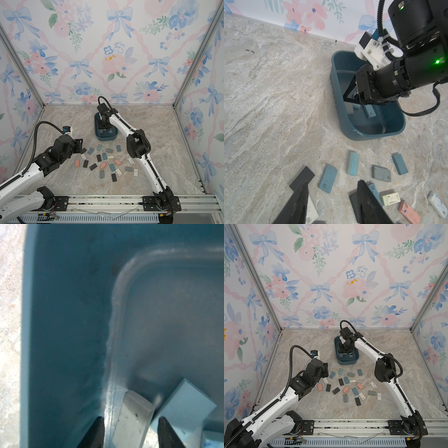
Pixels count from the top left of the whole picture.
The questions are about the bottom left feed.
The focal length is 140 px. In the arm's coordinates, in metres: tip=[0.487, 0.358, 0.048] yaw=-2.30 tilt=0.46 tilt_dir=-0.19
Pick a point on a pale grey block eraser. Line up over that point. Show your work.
Pale grey block eraser: pixel (133, 423)
Going straight down, the gripper lands at: (136, 415)
Offset right in the image ≈ -0.002 m
Offset up in the image ≈ -0.007 m
Image right, in the arm's axes = (cos(yaw), sin(yaw)) = (cos(-2.30), sin(-2.30)) = (-0.666, -0.746)
Image up, in the arm's axes = (-sin(yaw), cos(yaw)) = (0.746, -0.666)
Move = offset right * image right + offset up * image up = -0.002 * (-0.666, -0.746) + (-0.007) * (0.746, -0.666) = (-0.004, 0.006) m
Target = tip + move = (0.487, 0.358) + (-0.004, 0.006) = (0.483, 0.364) m
Length of the move = sqrt((-0.004)^2 + 0.006^2) = 0.007 m
Lined up to begin with (within 0.02 m)? 0.007 < 0.02, so yes
